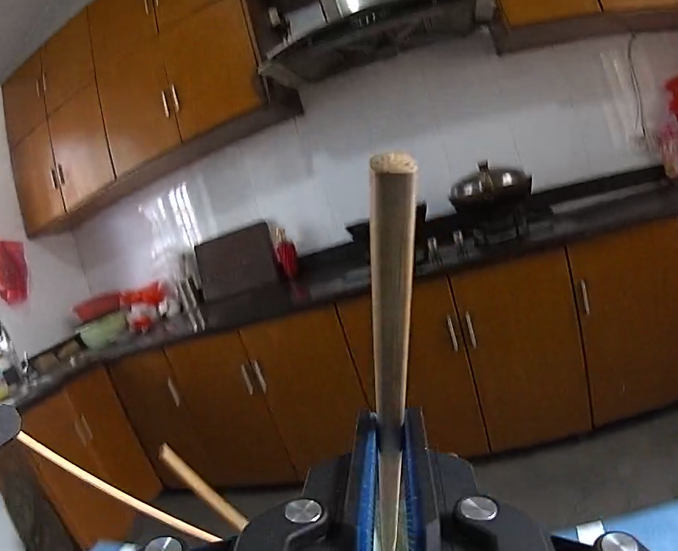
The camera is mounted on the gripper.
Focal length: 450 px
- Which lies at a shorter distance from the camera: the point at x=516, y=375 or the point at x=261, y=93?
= point at x=516, y=375
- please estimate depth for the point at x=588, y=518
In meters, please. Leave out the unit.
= 1.03
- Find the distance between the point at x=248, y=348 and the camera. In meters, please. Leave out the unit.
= 1.62
